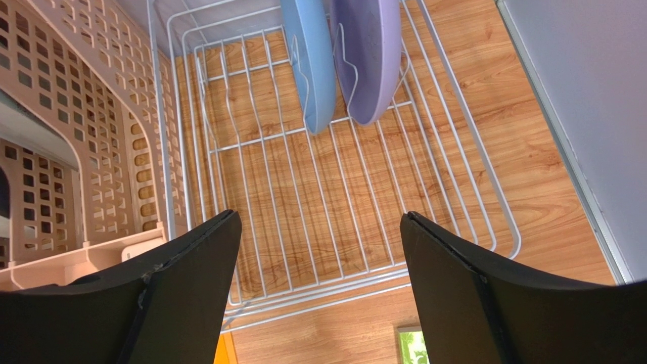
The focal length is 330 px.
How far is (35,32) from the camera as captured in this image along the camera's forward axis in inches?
13.53

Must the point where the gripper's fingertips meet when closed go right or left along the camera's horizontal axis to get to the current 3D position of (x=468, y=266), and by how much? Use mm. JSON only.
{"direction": "right", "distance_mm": 39}

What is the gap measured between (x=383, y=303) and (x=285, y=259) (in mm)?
126

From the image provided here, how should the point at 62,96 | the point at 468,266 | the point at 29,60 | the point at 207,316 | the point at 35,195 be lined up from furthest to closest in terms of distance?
the point at 35,195 > the point at 62,96 > the point at 29,60 > the point at 207,316 > the point at 468,266

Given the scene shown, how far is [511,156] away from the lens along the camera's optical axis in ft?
1.336

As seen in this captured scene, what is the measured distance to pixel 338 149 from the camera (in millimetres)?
427

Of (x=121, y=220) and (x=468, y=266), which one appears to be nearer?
(x=468, y=266)

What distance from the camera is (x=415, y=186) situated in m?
0.408

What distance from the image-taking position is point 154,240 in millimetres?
355

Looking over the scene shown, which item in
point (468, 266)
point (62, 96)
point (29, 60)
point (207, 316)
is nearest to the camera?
point (468, 266)

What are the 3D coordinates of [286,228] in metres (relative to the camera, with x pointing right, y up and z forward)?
(-0.041, -0.060, 0.408)

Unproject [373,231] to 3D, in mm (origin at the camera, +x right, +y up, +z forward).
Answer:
(66, -62, 400)

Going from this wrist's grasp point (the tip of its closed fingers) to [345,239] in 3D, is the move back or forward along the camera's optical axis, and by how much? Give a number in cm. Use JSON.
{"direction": "forward", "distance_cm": 25.0}

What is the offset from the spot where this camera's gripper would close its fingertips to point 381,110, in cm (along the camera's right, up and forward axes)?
(6.3, 8.7, 17.6)

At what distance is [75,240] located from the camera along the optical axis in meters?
0.419

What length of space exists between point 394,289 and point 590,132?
0.312m

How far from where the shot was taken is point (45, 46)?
1.133 ft

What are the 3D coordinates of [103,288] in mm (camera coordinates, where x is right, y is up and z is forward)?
(-42, -21, 63)

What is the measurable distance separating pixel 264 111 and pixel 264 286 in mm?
229

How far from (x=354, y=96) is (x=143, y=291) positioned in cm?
35.4

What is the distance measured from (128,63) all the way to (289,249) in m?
0.279

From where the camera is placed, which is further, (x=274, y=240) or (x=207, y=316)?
(x=274, y=240)

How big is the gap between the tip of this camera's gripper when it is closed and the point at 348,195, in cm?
26.0

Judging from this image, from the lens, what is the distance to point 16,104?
0.987 feet

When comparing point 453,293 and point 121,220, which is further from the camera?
point 121,220

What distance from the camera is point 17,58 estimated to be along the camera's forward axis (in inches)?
12.31

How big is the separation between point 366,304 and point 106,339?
35.3 centimetres
